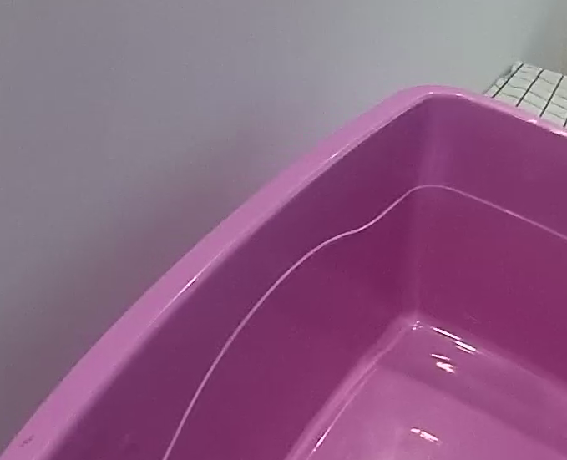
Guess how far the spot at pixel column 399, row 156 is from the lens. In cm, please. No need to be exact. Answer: I'd say 29 centimeters.
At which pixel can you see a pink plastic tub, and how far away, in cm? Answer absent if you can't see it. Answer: column 179, row 273, 18 centimeters
